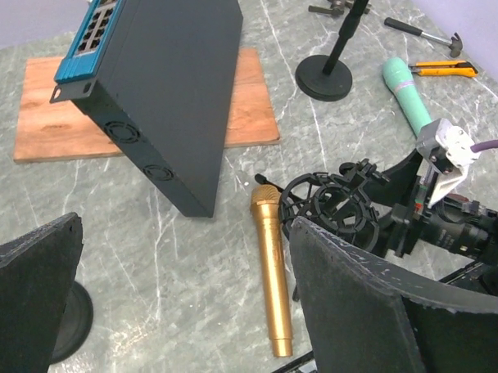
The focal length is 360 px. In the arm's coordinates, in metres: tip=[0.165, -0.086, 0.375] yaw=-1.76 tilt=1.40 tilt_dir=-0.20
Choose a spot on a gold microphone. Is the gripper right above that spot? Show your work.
Gold microphone: at (265, 193)
Spot straight below the gripper: (174, 325)
Offset right in the picture ~ 0.125 m
Offset up in the picture ~ 0.177 m
Picture right, in the arm's axes = (cos(yaw), sin(yaw)) = (cos(-1.76), sin(-1.76)) = (-0.188, -0.982)
Picture up, in the arm's axes = (-sin(yaw), cos(yaw)) = (0.982, -0.188)
Move = offset right * picture right + offset up * picture up = 0.125 * (-0.188, -0.982) + 0.177 * (0.982, -0.188) = (0.150, -0.156) m
Target = tip + move = (0.165, -0.086) + (0.150, -0.156) = (0.315, -0.242) m
Length of the move = sqrt(0.150**2 + (-0.156)**2) = 0.216 m
Lined up (within 0.02 m)? 0.216 >= 0.02, so no
